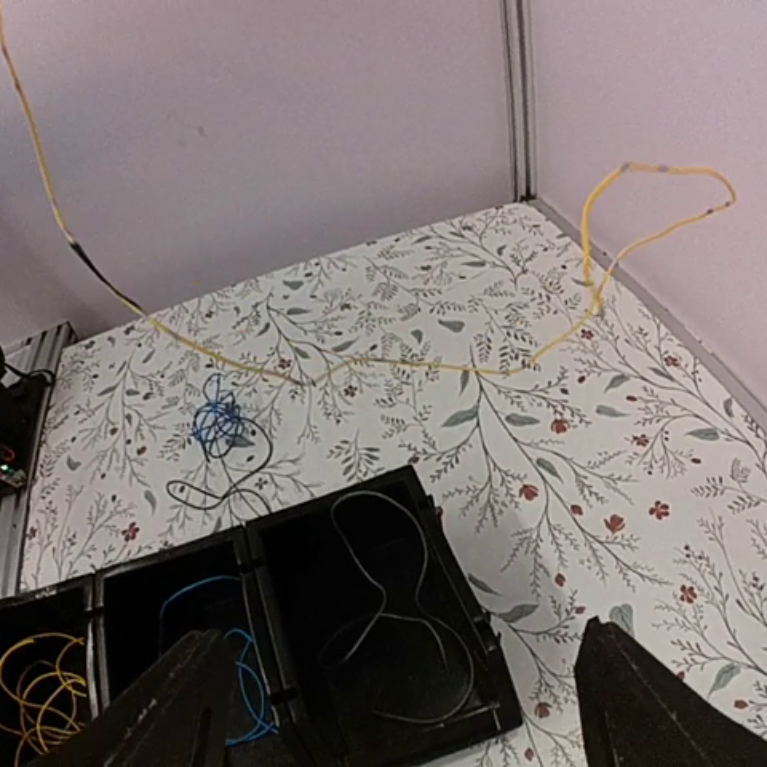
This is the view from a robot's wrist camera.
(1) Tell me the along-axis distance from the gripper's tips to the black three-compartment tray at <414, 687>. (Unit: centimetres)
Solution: ~14 cm
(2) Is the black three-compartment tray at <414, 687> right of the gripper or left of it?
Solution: right
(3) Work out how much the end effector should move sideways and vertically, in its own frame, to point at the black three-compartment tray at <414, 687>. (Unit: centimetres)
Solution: right by 1 cm and down by 23 cm
